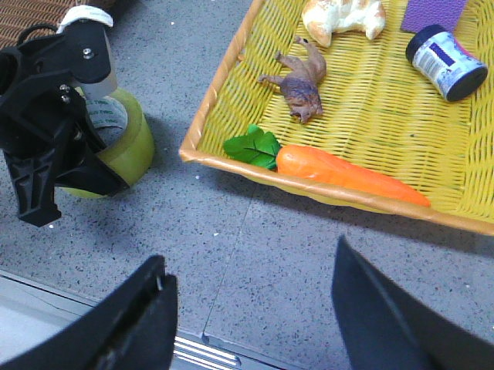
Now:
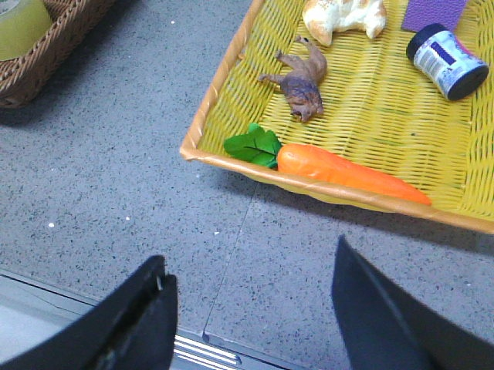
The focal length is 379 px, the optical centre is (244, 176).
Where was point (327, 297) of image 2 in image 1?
[326, 299]
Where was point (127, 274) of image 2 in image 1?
[127, 275]
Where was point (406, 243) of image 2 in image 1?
[405, 245]
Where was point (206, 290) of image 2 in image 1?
[205, 291]
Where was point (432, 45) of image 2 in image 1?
[431, 47]
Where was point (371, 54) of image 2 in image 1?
[371, 55]
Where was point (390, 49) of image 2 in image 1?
[389, 50]
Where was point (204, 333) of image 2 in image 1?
[204, 334]
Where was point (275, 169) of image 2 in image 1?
[275, 170]
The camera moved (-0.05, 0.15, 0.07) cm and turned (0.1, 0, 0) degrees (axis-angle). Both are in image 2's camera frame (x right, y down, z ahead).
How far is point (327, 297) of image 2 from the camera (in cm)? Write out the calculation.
In image 1: (326, 299)
Lens distortion: small
Corrected for the turn = (326, 299) rotated by (-0.1, 0, 0) degrees = (326, 300)
Parallax in y = 300 - 297 = 3 px, too small to triangulate
Depth ≈ 31.8 cm
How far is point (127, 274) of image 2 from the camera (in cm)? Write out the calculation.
In image 1: (127, 275)
Lens distortion: small
Corrected for the turn = (127, 275) rotated by (-0.1, 0, 0) degrees = (127, 276)
Parallax in y = 276 - 274 = 2 px, too small to triangulate
Depth ≈ 33.7 cm
